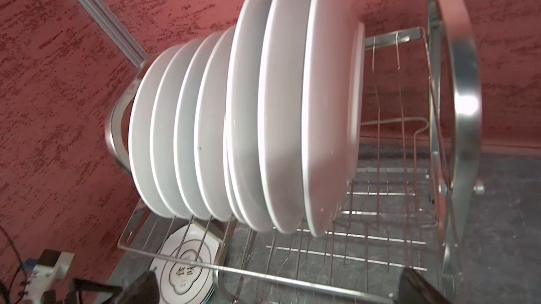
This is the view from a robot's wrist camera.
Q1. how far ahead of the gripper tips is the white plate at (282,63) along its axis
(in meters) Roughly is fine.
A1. Roughly 0.08 meters ahead of the tips.

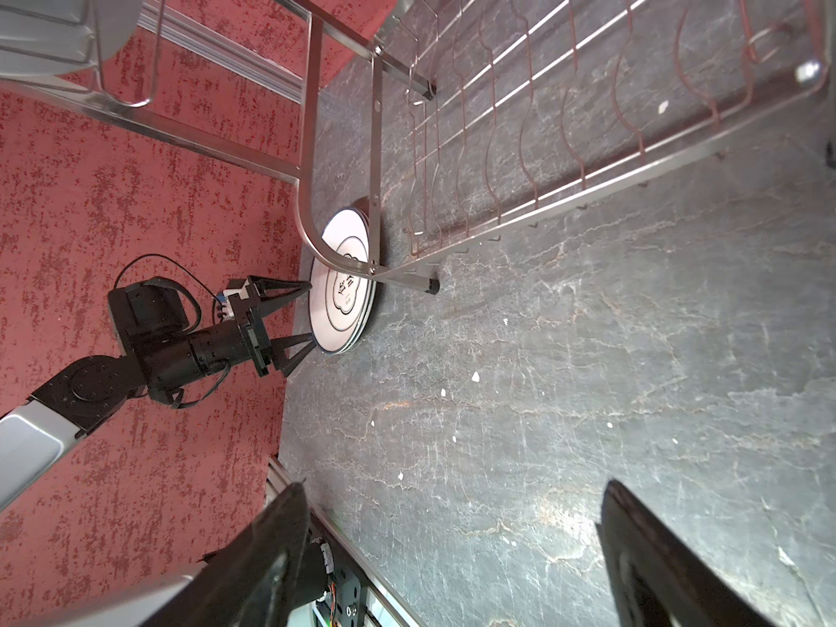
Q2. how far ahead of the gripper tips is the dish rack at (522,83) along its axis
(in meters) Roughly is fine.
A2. Roughly 0.32 meters ahead of the tips.

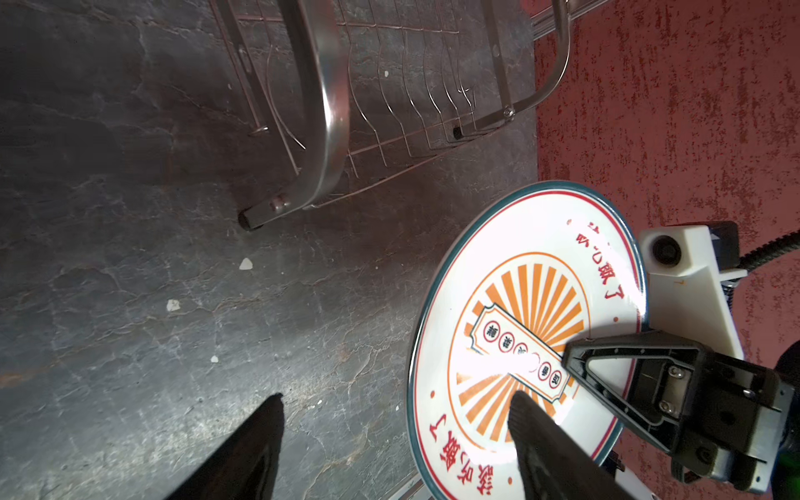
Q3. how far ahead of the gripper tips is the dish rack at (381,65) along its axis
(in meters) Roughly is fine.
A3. Roughly 0.30 meters ahead of the tips.

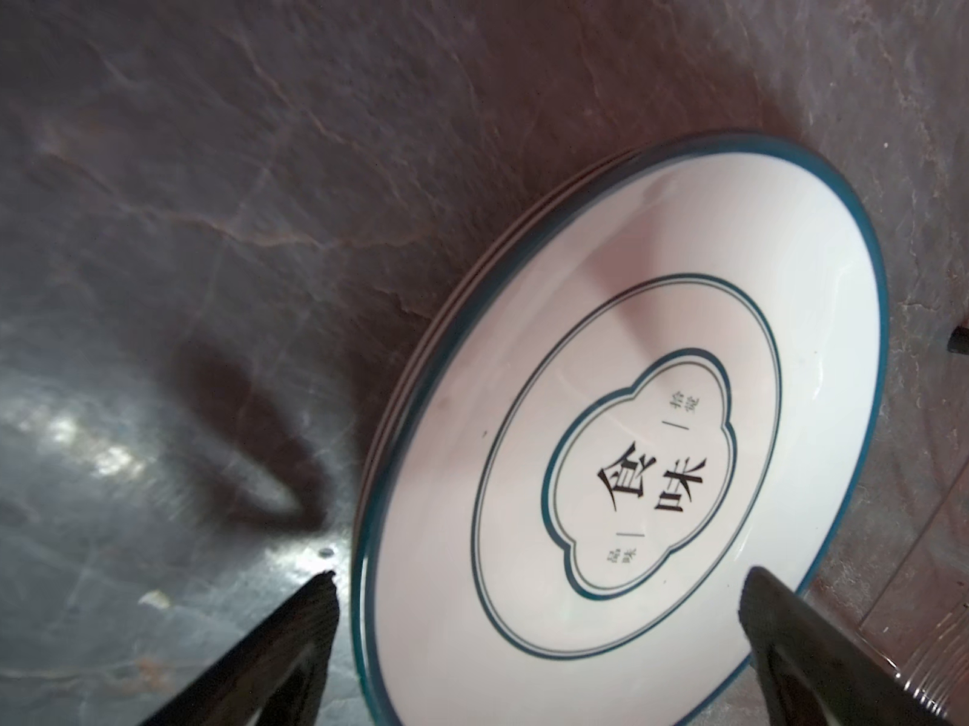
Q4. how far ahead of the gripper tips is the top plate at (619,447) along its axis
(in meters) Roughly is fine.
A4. Roughly 0.04 meters ahead of the tips.

